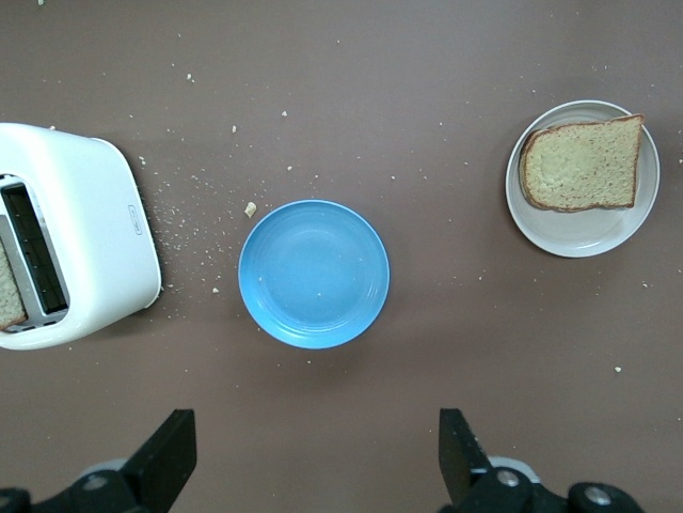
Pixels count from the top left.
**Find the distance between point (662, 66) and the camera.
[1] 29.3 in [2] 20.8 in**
2

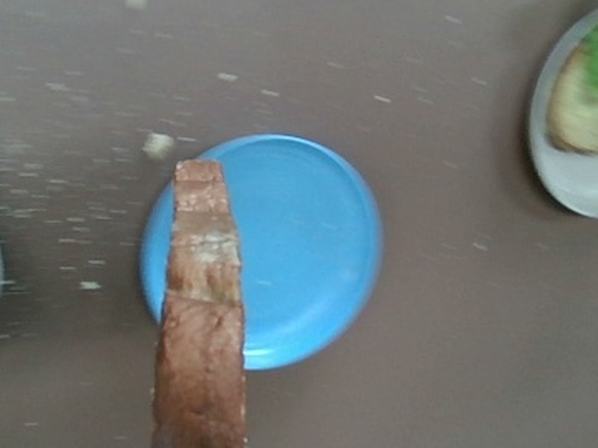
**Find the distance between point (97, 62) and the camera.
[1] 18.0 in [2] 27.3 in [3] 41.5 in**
1

